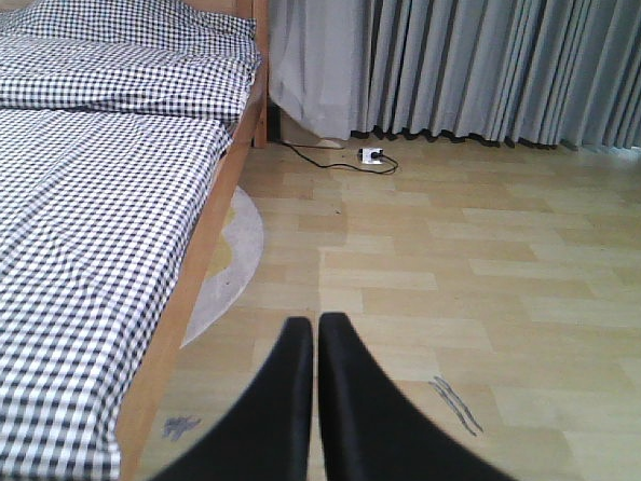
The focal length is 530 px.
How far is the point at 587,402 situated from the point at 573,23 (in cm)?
188.7

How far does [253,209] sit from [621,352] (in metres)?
1.295

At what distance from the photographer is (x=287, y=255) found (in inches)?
72.05

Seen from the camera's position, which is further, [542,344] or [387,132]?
[387,132]

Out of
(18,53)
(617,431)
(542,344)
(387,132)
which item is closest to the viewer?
(617,431)

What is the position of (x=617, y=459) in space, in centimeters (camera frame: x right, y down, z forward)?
(65.8, 48.6, 122.0)

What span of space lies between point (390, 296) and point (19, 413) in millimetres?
1021

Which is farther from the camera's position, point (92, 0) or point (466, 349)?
point (92, 0)

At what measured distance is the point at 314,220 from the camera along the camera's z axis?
205.2 centimetres

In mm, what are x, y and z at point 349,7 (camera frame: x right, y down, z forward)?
(129, -1049, 2370)

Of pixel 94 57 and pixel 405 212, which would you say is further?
pixel 405 212

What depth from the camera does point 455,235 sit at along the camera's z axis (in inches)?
79.52

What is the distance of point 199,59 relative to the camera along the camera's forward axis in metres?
1.741

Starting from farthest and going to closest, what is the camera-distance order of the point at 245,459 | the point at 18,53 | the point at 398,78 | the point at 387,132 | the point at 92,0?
the point at 387,132, the point at 398,78, the point at 92,0, the point at 18,53, the point at 245,459

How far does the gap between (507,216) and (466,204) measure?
16.8 cm

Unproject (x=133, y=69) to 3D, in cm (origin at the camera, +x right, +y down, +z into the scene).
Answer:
(-54.7, -50.1, 154.5)

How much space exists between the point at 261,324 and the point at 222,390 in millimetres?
225

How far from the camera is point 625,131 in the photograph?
2758 millimetres

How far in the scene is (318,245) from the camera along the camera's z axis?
6.229ft

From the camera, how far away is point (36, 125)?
1361 mm

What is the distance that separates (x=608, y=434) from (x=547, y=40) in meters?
1.936

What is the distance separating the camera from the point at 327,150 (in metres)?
2.660

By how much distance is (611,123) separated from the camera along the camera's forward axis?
8.978 ft
